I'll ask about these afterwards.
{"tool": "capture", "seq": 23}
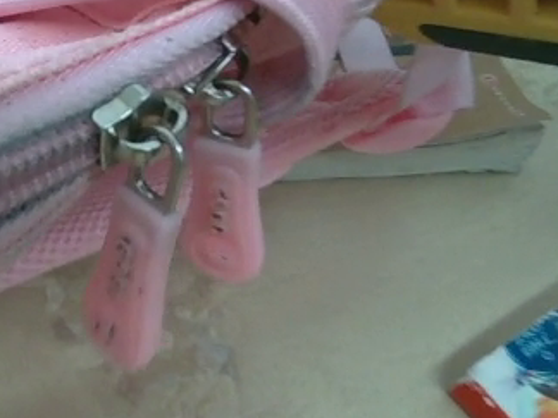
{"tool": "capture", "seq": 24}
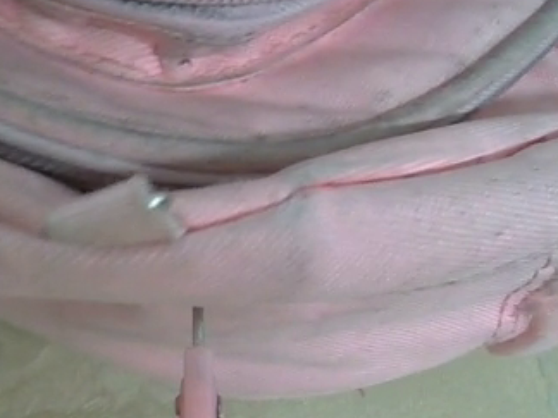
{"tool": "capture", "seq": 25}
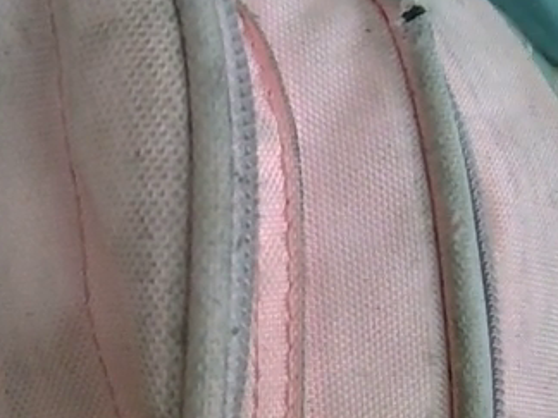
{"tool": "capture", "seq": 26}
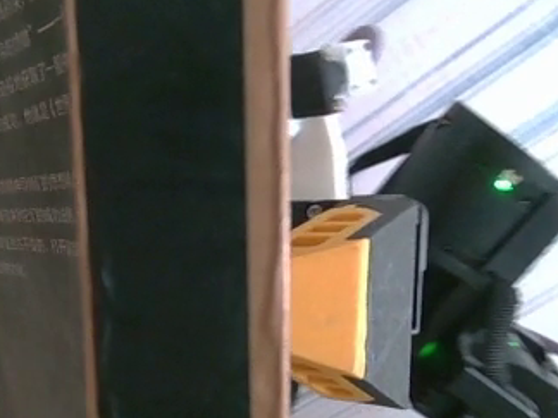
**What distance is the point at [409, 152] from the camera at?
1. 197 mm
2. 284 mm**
2

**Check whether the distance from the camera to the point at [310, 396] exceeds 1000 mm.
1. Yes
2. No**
2

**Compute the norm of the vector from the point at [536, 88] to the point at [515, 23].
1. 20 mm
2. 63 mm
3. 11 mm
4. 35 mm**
2

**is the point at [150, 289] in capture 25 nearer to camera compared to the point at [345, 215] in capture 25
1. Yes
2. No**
1

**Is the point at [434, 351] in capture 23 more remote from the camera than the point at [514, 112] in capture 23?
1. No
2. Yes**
1

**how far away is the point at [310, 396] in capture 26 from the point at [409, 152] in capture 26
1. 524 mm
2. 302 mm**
1

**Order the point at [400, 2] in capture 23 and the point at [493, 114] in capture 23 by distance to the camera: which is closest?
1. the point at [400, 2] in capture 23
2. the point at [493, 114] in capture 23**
1

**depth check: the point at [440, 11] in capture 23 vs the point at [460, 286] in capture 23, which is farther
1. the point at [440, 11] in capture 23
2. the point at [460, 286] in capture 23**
2

